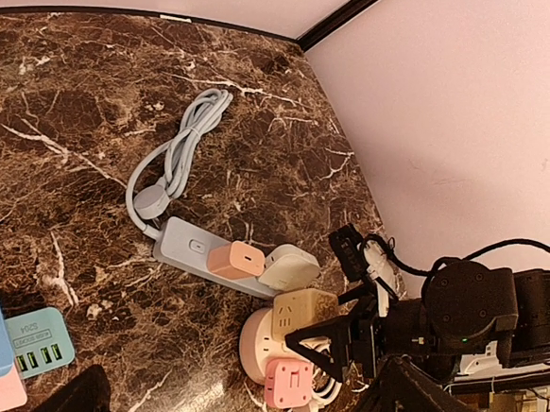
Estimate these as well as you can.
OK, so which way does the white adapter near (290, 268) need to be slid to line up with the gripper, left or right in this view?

left

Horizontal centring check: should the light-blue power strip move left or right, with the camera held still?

right

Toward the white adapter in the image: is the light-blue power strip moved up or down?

up

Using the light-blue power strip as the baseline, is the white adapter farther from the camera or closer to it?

farther

